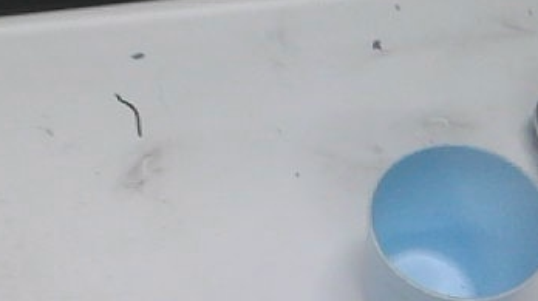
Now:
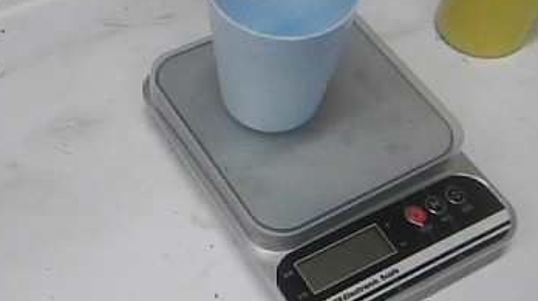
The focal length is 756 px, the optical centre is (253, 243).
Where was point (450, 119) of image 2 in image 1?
out of view
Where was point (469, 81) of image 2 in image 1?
out of view
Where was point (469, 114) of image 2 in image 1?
out of view
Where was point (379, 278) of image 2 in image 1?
out of view
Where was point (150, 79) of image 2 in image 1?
out of view
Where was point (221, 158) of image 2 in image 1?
out of view
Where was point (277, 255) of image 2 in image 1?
out of view
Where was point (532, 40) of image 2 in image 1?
out of view
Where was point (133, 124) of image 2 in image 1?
[508, 140]
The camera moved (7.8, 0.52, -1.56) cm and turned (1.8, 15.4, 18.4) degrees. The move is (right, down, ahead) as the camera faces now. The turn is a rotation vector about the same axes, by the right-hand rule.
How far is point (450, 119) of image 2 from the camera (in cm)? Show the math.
Match in image 1: out of view, so can't triangulate
Depth ≈ 44.2 cm
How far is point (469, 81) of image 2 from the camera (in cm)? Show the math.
Match in image 1: out of view, so can't triangulate
Depth ≈ 50.9 cm
